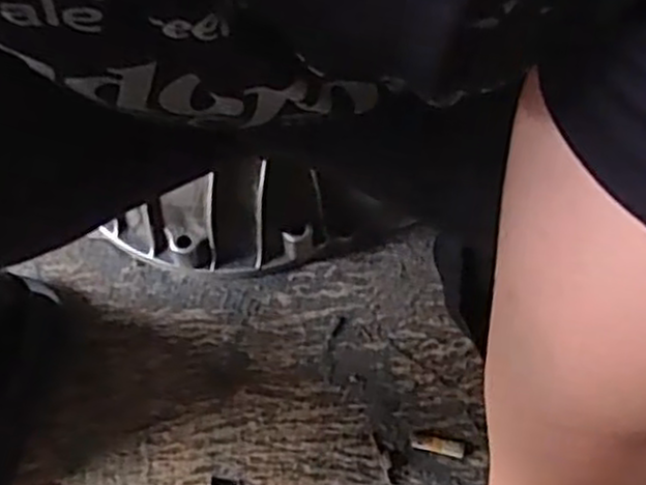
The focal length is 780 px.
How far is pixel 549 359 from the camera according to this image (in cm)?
25.9

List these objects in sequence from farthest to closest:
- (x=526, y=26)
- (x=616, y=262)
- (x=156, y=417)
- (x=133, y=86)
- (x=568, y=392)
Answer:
1. (x=156, y=417)
2. (x=133, y=86)
3. (x=568, y=392)
4. (x=616, y=262)
5. (x=526, y=26)

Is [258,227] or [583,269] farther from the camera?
[258,227]

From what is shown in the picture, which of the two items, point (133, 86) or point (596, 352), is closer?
point (596, 352)

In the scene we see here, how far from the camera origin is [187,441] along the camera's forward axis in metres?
0.61

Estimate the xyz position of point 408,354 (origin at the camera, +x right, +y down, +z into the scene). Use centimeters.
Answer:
(7.1, 9.3, 65.0)

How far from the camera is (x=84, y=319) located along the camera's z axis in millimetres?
664

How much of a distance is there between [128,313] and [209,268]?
0.08 meters

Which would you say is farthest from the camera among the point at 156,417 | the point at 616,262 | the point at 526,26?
the point at 156,417

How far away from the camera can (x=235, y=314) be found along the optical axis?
66.5 cm

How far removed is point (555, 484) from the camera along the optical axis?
0.906 ft

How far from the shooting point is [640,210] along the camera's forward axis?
0.22m

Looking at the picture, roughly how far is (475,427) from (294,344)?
0.525ft

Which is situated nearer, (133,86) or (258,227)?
(133,86)

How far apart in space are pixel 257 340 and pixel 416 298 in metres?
0.14

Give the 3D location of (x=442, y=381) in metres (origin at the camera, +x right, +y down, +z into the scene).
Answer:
(0.097, 0.113, 0.638)

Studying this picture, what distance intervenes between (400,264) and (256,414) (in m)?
0.18

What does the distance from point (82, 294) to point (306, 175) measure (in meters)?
0.22

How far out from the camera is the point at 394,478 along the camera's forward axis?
598 mm

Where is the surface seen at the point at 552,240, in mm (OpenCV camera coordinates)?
(73, 0, 250)

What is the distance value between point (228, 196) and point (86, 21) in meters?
0.39

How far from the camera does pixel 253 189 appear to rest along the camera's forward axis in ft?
2.03

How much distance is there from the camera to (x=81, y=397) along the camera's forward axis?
0.64m
